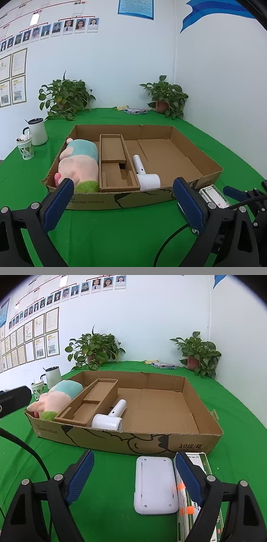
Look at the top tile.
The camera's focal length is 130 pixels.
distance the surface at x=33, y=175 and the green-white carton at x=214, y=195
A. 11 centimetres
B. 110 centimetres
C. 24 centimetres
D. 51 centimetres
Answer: D. 51 centimetres
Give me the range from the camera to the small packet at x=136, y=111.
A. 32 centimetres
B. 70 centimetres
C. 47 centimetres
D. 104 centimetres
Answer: D. 104 centimetres
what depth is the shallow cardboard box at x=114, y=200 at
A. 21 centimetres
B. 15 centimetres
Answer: A. 21 centimetres
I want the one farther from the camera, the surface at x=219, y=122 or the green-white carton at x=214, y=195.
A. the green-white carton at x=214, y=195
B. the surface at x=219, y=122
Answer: B. the surface at x=219, y=122
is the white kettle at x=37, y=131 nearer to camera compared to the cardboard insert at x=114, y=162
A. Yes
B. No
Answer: B. No
